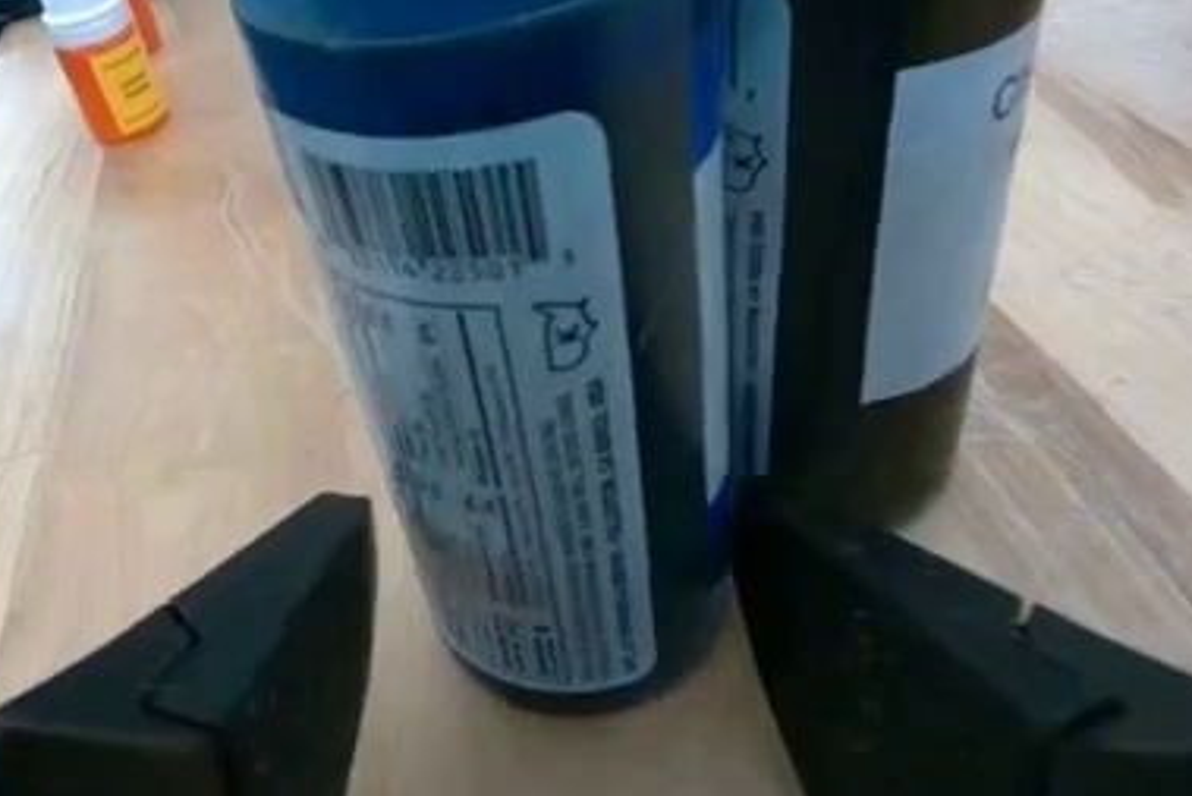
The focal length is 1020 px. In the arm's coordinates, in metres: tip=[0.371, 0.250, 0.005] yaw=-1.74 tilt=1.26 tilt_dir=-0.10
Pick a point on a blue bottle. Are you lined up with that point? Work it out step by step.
Blue bottle: at (473, 17)
Where the gripper would land, going straight down: (582, 601)
Error right in the image ≈ 0.004 m
Error up in the image ≈ -0.011 m (measured parallel to the ground, though from here the point appears above the landing spot)
Image right, in the arm's axes = (cos(yaw), sin(yaw)) = (cos(-1.74), sin(-1.74)) = (-0.168, -0.986)
Image up, in the arm's axes = (-sin(yaw), cos(yaw)) = (0.986, -0.168)
Move = error right * image right + error up * image up = 0.004 * (-0.168, -0.986) + (-0.011) * (0.986, -0.168) = (-0.012, -0.002) m
Target = tip + move = (0.371, 0.250) + (-0.012, -0.002) = (0.359, 0.248) m
Length of the move = sqrt((-0.012)^2 + (-0.002)^2) = 0.012 m
Lined up (within 0.02 m)? 0.012 < 0.02, so yes
